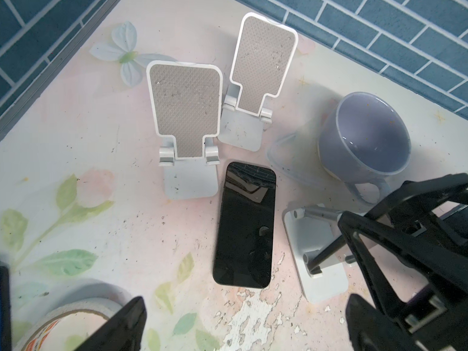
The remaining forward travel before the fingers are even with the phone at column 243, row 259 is 0.126 metres.
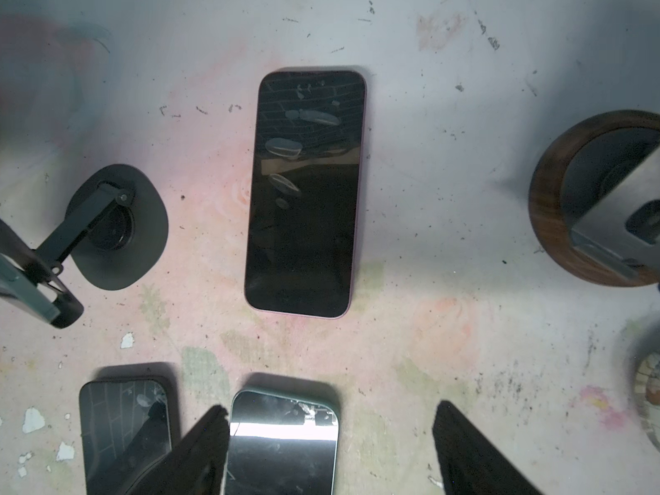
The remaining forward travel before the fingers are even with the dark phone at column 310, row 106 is 0.139 metres.
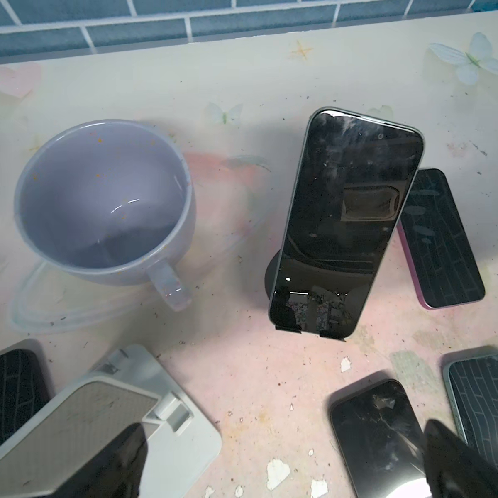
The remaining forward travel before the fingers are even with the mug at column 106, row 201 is 0.197 metres.
